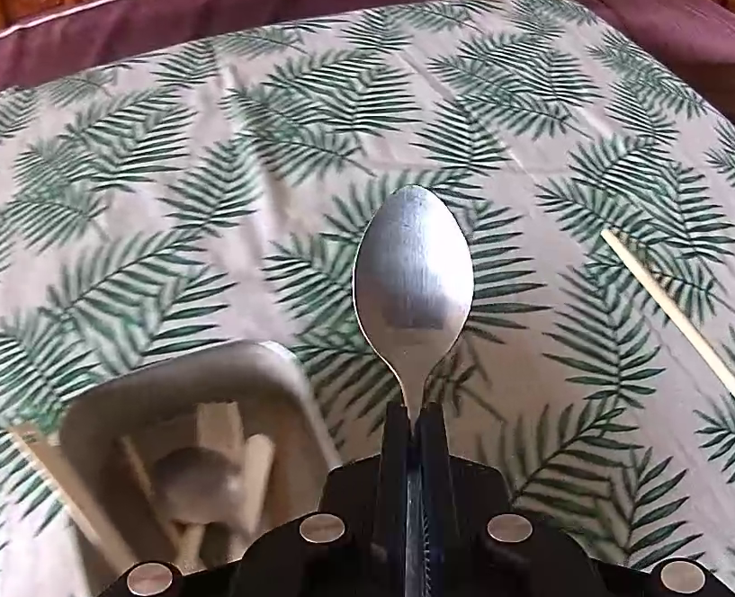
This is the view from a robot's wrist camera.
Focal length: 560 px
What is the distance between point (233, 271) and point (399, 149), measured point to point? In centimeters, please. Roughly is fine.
17
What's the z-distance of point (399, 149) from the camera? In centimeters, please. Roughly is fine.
44
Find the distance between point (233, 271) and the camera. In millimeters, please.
356
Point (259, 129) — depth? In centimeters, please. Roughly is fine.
45
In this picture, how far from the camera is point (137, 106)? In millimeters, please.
479
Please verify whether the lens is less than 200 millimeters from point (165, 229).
no
